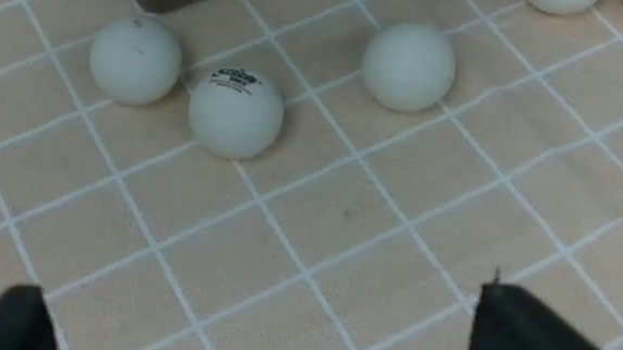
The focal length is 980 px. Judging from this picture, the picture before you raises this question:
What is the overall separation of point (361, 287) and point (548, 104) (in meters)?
0.128

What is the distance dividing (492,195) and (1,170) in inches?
8.27

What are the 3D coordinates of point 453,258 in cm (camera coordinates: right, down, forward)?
(5.7, 3.3, 40.5)

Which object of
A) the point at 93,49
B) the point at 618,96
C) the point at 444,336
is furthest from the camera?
the point at 618,96

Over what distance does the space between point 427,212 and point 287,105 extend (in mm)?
80

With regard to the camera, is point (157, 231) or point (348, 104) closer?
point (157, 231)

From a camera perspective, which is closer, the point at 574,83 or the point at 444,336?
the point at 444,336

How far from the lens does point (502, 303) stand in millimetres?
113

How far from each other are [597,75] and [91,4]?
242 millimetres

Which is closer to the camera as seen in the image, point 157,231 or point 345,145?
point 157,231

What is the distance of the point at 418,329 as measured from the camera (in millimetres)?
387

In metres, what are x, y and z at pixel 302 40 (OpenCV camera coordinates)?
(-0.004, -0.064, 0.467)

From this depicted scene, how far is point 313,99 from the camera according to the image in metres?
0.447

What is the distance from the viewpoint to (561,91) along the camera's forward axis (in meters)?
0.456

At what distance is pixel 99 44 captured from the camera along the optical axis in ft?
1.374

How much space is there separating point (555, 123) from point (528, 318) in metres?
0.350

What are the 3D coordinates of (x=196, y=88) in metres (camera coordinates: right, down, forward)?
(-0.048, -0.036, 0.410)

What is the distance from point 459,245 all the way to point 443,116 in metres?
0.066

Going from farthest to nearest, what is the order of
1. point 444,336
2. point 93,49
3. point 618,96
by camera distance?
point 618,96, point 93,49, point 444,336

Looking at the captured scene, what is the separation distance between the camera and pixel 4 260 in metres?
0.395

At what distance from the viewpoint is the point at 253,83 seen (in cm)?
40.3

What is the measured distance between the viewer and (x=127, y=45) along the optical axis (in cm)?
41.3

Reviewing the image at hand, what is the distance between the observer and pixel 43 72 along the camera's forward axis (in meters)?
0.450
